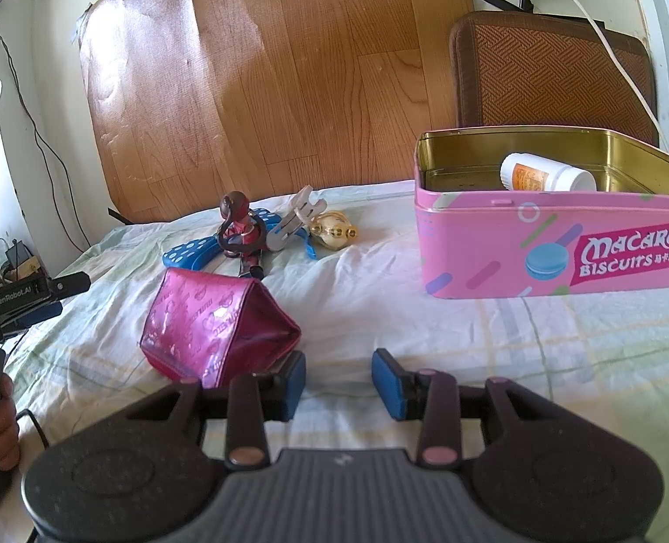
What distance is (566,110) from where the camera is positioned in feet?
1.119

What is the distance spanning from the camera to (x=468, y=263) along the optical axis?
0.184 meters

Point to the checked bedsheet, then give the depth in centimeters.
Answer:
(423, 332), 17.8 centimeters

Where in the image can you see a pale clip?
[296, 222]

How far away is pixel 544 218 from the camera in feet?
0.507

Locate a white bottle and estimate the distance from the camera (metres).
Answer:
(545, 175), 0.250 metres

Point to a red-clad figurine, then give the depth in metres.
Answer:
[240, 227], 0.305 metres

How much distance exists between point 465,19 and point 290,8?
0.800 feet

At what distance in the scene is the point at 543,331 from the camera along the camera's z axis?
0.502 feet

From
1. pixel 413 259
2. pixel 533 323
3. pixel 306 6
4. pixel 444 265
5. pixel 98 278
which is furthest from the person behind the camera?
pixel 98 278

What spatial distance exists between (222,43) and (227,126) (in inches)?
5.63

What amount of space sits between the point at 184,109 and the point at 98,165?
30.3 centimetres

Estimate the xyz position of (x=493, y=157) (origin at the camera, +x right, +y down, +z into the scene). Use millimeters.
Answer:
(222, -164, 404)

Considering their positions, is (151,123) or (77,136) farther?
(77,136)

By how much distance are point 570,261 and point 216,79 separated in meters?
0.522

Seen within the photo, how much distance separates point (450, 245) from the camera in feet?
0.597

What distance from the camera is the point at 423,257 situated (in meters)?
0.203

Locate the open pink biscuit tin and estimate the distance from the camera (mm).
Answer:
(549, 249), 163 mm

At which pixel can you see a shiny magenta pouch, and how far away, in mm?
[216, 327], 160 mm

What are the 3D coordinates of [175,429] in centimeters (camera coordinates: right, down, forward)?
(-3.5, 3.4, 6.0)

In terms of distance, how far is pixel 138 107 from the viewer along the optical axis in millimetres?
482

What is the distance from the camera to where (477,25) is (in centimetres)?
31.5

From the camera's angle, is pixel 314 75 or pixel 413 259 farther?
pixel 314 75
